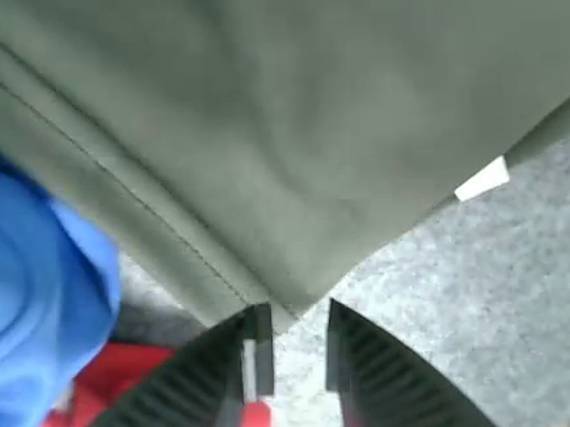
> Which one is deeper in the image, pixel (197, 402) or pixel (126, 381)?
pixel (126, 381)
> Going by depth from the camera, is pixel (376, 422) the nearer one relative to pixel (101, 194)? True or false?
true
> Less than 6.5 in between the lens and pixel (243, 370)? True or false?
true
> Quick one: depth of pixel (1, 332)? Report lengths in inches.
4.3
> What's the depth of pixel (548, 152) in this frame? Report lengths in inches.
6.6
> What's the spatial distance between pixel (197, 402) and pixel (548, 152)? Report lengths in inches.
4.8
